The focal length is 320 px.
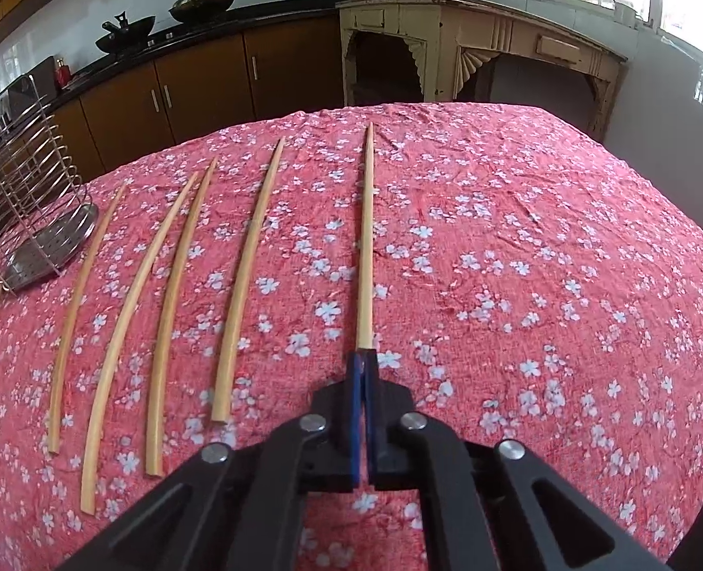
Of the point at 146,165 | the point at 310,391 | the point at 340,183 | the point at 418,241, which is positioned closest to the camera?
the point at 310,391

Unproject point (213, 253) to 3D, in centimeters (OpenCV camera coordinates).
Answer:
(-8.5, -2.0, 18.1)

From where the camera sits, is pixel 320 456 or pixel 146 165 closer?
pixel 320 456

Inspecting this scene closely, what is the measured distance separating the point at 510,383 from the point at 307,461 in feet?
0.31

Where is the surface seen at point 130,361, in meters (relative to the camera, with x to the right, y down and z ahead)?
(-0.116, 0.040, 0.131)

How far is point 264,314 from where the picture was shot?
0.15m

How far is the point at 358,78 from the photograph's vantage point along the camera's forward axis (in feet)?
3.67

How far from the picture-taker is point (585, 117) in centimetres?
84.8

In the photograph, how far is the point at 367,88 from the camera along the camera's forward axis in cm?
97.7

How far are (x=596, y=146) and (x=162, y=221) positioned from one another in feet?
1.79

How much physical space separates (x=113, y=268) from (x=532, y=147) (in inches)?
16.31

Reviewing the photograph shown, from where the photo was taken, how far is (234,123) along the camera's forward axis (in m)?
1.18

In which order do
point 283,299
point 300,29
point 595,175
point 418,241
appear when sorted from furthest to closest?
1. point 300,29
2. point 595,175
3. point 418,241
4. point 283,299

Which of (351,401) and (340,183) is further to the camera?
(340,183)

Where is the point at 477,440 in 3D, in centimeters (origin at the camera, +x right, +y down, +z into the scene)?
(4.9, 6.2, 10.7)

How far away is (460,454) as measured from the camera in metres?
0.07

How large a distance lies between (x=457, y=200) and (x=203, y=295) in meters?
0.18

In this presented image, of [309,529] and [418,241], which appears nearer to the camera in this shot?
[309,529]

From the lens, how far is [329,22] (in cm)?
96.1

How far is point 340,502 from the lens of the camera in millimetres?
95

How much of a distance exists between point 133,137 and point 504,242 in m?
1.47

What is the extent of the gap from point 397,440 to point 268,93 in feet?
4.63

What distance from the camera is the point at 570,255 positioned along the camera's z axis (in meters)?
0.17
